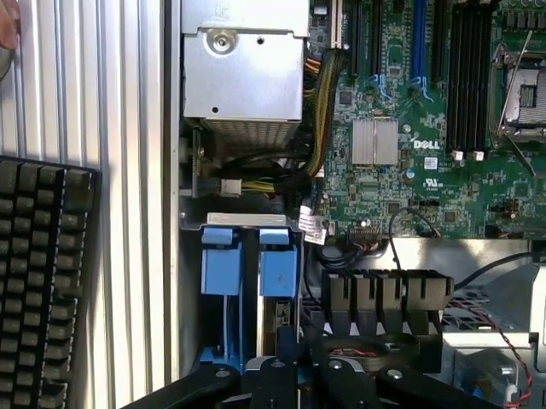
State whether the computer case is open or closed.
The computer case is open, with its insides exposed.

How far is the point at column 258, row 242 to the blue rails at column 220, row 264?
2.8 centimetres

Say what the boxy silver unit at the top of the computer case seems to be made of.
Its casing seems to be made of metal.

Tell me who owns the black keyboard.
Can't tell from the photo.

what is distance of the blue rails at column 220, row 264 to the camera
18.9 centimetres

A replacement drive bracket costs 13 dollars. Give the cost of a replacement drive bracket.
13 dollars

